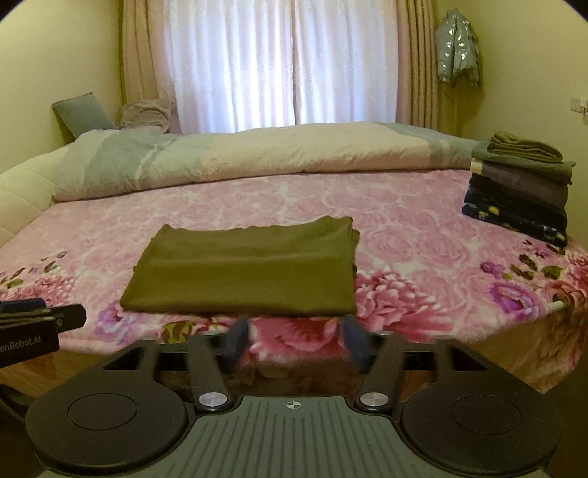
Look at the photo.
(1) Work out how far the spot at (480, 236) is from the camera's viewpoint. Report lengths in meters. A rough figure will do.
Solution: About 0.52 m.
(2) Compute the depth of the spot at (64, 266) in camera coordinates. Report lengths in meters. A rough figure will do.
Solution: About 0.50 m.
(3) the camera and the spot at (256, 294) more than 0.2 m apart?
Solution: Yep.
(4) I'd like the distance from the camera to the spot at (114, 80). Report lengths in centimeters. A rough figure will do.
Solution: About 151 cm.
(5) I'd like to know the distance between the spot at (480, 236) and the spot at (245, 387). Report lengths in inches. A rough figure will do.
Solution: About 22 in.
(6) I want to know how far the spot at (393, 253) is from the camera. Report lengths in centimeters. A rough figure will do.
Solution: About 48 cm.
